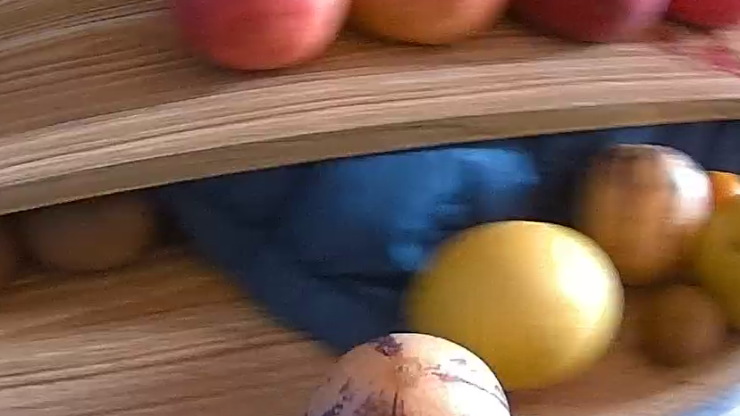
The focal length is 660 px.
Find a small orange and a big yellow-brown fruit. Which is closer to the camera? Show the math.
Small orange: pixel (727, 187), depth ≈ 25.2 cm
Big yellow-brown fruit: pixel (528, 295), depth ≈ 20.6 cm
Depths: 20.6 < 25.2
Closer to the camera: big yellow-brown fruit
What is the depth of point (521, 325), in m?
0.205
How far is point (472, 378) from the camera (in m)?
0.141
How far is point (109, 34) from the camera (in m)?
0.257
